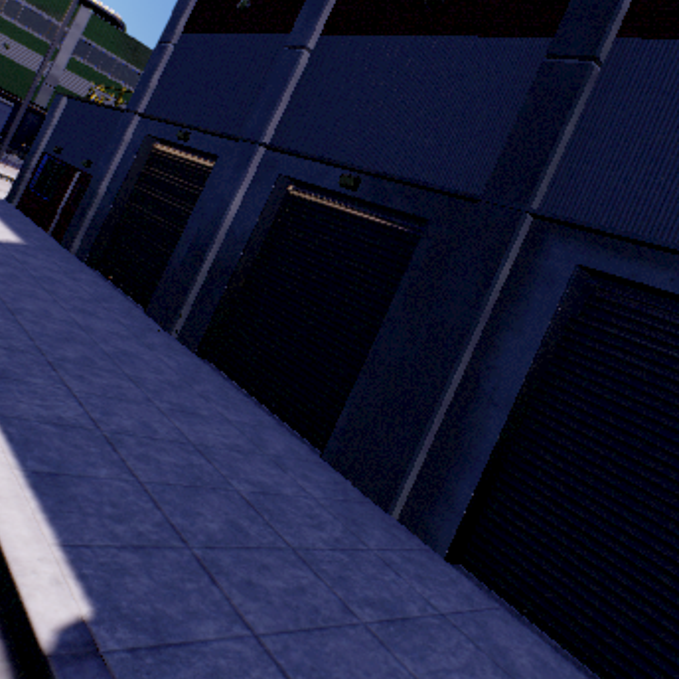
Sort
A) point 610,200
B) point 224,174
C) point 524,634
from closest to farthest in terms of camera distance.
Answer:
point 524,634
point 610,200
point 224,174

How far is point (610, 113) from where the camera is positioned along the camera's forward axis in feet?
27.9

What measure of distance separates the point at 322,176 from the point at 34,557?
9577 millimetres

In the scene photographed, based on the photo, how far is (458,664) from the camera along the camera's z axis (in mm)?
6124

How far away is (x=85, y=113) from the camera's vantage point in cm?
2490

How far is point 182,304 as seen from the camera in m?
15.3

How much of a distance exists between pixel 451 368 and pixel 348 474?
259 centimetres

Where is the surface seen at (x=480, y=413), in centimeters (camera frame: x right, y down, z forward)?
(206, 103, 892)

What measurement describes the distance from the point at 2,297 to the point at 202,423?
504cm

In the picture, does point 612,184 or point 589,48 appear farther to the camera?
point 589,48

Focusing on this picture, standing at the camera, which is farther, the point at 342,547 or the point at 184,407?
the point at 184,407

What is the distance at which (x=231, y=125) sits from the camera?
16543 millimetres

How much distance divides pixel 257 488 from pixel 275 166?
8501 mm

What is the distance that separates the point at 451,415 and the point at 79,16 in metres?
60.7

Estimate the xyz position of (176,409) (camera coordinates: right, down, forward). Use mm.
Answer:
(-2375, 1012, 10136)

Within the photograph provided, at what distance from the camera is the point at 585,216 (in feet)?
27.7

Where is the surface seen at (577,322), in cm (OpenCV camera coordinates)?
(337, -25, 851)

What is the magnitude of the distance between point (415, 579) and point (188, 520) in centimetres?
272

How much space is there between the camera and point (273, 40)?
640 inches

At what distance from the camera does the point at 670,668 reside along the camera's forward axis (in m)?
6.76

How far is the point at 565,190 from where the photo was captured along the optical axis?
28.8ft

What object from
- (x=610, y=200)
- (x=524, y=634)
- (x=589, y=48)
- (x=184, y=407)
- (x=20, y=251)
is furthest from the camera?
(x=20, y=251)

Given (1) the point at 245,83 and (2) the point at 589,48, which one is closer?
(2) the point at 589,48
